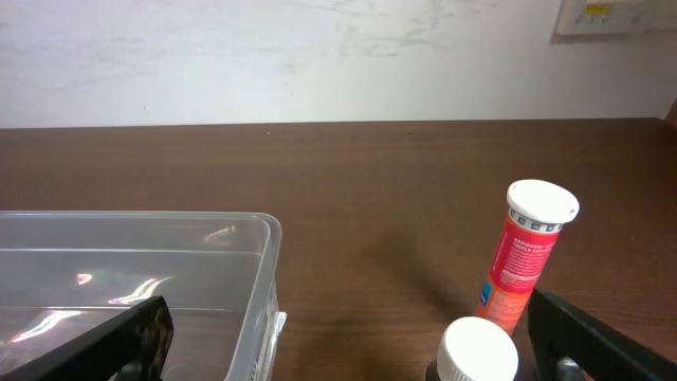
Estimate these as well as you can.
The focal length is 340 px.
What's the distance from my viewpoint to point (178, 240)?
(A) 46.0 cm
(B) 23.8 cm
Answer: (B)
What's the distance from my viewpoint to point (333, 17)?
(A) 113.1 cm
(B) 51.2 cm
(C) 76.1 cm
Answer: (B)
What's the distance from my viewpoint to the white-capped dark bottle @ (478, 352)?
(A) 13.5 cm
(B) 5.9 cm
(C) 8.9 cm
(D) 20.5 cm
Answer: (A)
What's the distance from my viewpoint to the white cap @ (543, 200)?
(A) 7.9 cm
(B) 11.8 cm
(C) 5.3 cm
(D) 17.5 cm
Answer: (D)
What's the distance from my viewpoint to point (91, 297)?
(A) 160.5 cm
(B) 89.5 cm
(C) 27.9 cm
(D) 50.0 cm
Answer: (C)
